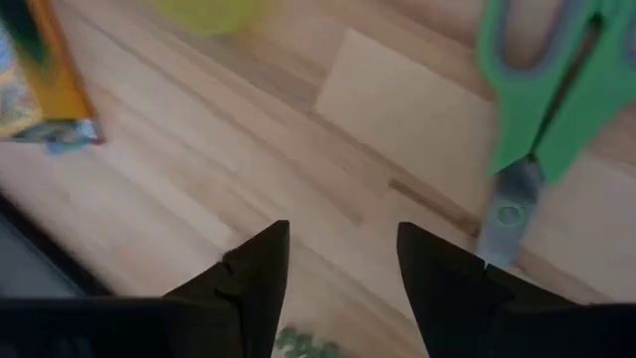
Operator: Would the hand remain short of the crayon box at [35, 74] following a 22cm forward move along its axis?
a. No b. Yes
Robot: a
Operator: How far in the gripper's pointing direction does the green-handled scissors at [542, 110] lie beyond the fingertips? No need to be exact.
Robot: 2cm
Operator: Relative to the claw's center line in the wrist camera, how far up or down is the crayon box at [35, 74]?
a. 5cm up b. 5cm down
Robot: a
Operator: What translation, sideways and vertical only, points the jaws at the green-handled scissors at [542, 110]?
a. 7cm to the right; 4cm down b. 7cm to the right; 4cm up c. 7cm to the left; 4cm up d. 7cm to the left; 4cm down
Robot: b
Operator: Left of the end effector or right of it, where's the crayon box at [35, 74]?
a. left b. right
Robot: a
